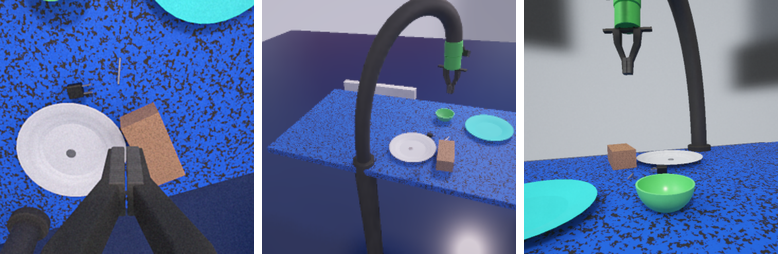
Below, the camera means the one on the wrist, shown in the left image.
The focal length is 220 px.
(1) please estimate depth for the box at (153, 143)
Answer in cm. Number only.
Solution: 35.8
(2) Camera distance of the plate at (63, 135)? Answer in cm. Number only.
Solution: 39.6
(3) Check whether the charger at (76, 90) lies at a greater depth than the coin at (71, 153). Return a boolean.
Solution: false
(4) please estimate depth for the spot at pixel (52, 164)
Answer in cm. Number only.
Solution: 42.2
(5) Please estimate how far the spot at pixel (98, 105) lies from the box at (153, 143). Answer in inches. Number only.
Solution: 4.6
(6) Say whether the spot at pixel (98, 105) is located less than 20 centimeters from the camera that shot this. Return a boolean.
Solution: false
